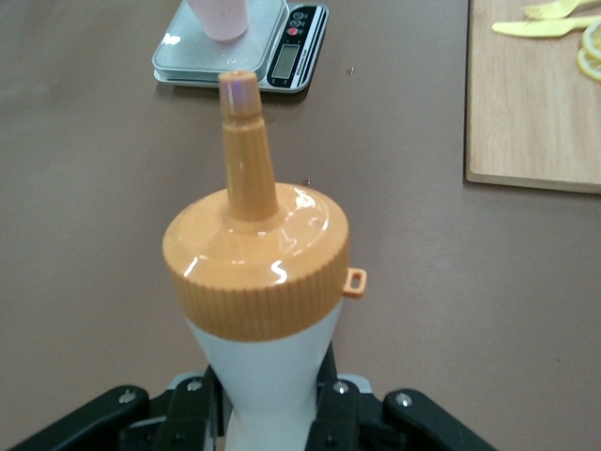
Distance of the cap near (255,268) from the lens? Answer in cm. Use a full sentence.
The distance from the camera to the cap near (255,268) is 8.1 cm.
What distance is point (161,276) from the camera at? Answer in cm. Use a full sentence.
The camera is separated from point (161,276) by 36.3 cm.
I want to know how far the cap near (255,268) is from point (534,283). Answer in cm. Use a full sentence.
Between the cap near (255,268) and point (534,283), the distance is 31.2 cm.
Depth estimate for point (432,385), please. Answer in cm. Use a full sentence.
Point (432,385) sits 28.9 cm from the camera.
Which of point (530,314) or point (114,277) is the shorter distance from the camera? Use a full sentence.
In the depth comparison of point (530,314) and point (114,277), the closer one is point (530,314).
Is distance camera to point (534,283) smaller than 60 cm? Write 1 for yes and 0 for no.
1
